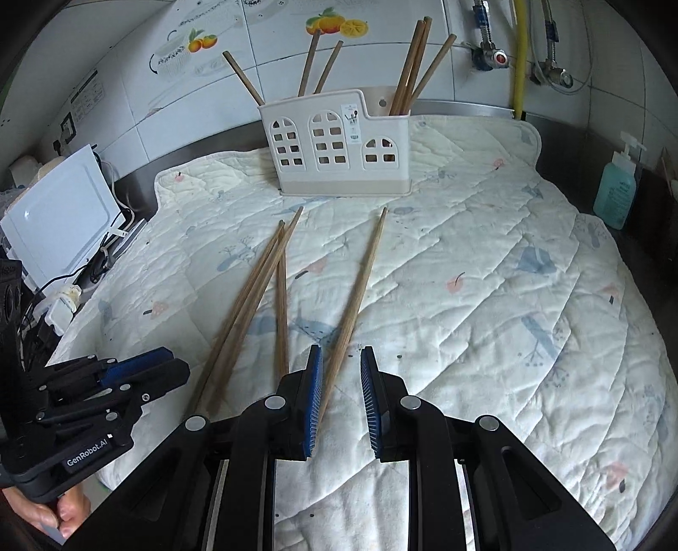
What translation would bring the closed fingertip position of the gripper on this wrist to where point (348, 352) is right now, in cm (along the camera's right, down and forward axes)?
(0.6, 0.6, 4.2)

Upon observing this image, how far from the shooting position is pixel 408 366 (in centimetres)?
15.7

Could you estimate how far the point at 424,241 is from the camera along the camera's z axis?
0.242 meters

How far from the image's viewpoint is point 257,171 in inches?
16.78

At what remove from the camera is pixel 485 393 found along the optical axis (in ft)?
0.432

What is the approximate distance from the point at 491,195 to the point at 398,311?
0.239 metres

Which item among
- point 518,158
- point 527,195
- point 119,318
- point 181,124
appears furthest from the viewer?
point 181,124

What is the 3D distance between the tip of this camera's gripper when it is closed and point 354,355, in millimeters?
42

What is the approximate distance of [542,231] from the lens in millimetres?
224

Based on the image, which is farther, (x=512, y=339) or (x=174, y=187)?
(x=174, y=187)

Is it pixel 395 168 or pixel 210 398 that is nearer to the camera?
pixel 210 398

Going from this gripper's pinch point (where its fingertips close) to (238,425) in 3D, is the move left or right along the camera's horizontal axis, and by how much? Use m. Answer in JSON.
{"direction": "left", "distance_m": 0.031}

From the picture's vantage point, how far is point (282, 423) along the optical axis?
7.2cm

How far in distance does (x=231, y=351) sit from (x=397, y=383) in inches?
5.53

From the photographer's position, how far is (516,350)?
145 millimetres

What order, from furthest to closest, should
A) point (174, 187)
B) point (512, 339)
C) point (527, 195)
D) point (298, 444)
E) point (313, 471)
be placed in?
point (174, 187), point (527, 195), point (512, 339), point (313, 471), point (298, 444)

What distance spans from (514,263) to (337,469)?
21.9 cm

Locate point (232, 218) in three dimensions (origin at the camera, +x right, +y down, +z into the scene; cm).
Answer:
(-15.2, -10.1, 34.5)

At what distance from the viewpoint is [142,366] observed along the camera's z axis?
0.133 meters

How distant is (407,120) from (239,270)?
0.253m

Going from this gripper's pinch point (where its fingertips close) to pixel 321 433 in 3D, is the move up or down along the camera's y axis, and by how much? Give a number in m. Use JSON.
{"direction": "down", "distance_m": 0.048}

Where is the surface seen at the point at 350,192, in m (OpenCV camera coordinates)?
(0.016, -0.128, 0.330)

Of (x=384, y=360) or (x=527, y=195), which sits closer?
(x=384, y=360)

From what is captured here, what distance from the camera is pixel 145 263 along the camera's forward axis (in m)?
0.313

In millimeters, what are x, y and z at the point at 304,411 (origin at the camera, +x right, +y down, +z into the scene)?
(-11, 39, 76)

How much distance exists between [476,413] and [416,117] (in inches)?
16.12
